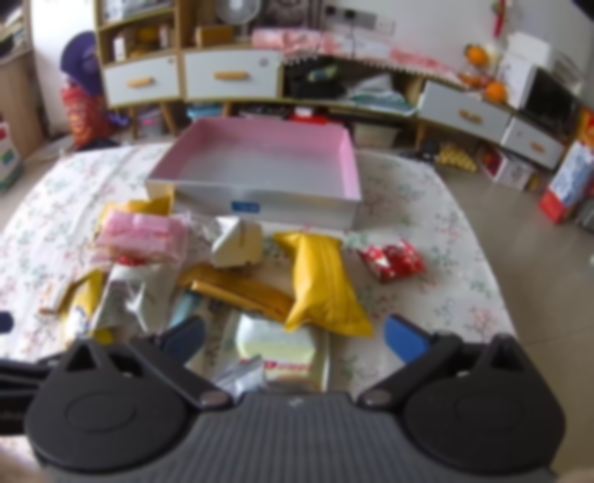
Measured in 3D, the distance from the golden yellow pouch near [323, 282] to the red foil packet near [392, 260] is 3.4 inches.
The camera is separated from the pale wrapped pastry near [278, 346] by 8.0 inches.
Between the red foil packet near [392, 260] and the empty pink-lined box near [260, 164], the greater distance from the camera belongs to the empty pink-lined box.
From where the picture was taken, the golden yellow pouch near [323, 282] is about 8.4 inches away.
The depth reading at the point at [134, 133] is 40.9 inches.
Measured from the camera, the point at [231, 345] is 8.1 inches away.
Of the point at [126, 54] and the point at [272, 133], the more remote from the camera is the point at [126, 54].
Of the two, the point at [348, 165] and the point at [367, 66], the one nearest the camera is the point at [348, 165].
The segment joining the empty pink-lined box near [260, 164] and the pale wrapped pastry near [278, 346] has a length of 11.0 inches.
